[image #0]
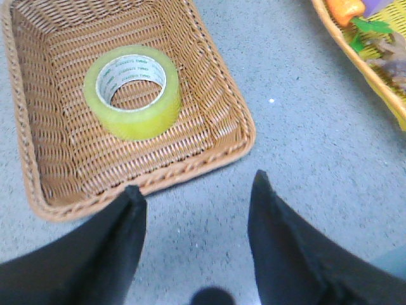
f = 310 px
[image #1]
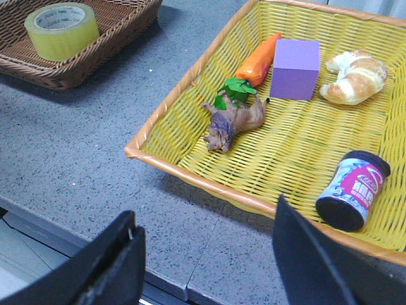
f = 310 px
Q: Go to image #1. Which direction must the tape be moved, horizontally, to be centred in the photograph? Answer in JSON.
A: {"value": "right"}
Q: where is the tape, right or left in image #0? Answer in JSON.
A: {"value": "left"}
